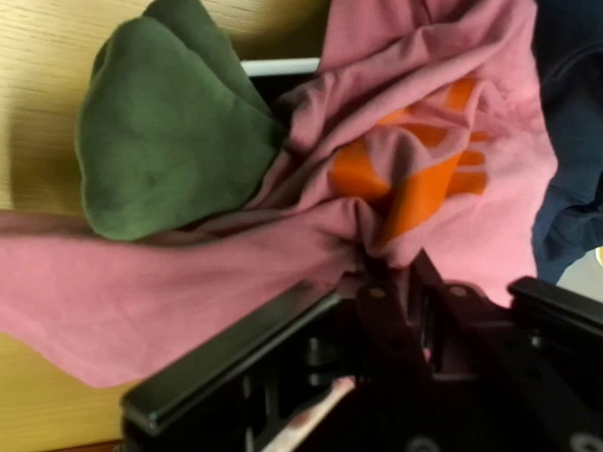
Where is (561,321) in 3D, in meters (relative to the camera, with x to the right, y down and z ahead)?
(0.064, 0.024, 0.112)

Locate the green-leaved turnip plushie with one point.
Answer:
[170,138]

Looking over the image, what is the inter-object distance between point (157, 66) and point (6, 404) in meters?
0.322

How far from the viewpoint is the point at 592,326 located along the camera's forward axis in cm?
10.8

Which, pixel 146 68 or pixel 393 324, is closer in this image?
pixel 393 324

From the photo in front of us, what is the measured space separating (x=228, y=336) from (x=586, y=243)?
0.983 ft

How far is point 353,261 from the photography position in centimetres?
15.9

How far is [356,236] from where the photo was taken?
15.7 centimetres

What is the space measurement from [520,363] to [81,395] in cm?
37.2

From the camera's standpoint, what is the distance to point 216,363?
0.318 feet

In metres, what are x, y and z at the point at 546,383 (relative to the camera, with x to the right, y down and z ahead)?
(0.044, 0.028, 0.082)

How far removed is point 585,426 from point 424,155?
0.312 ft

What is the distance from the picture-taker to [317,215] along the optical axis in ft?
0.518

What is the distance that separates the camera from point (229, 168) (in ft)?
0.565

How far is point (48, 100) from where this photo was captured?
300 mm

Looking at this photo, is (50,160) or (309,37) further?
(309,37)

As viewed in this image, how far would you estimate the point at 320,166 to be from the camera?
15.9 cm

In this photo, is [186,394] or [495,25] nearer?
[186,394]
